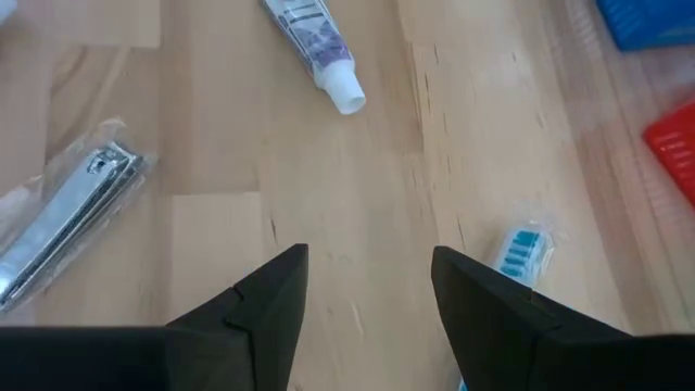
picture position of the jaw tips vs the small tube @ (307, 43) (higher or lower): lower
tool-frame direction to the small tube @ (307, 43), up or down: up
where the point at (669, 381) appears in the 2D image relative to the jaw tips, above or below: below
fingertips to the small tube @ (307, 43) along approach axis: 0.10 meters
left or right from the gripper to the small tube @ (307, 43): left
